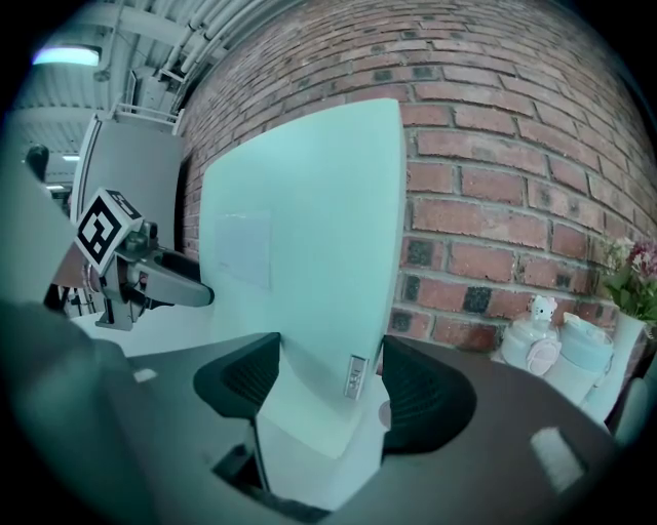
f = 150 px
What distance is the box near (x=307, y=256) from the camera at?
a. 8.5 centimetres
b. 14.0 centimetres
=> a.
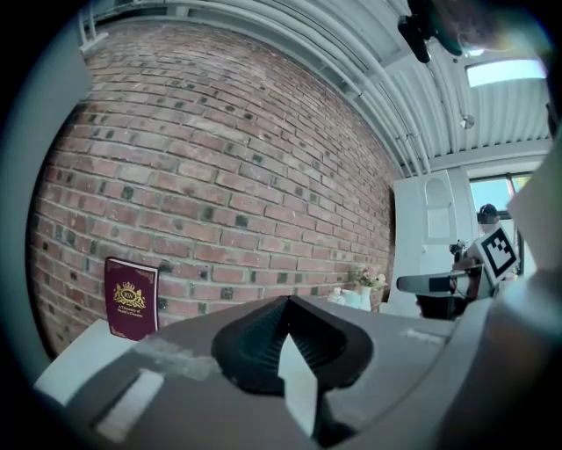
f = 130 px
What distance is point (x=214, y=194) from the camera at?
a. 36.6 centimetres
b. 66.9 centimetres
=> a.
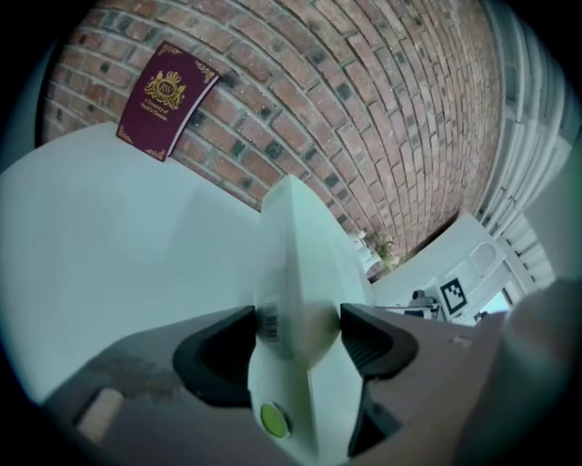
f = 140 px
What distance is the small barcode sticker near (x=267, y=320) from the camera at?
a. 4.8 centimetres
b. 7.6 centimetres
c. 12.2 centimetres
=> b.
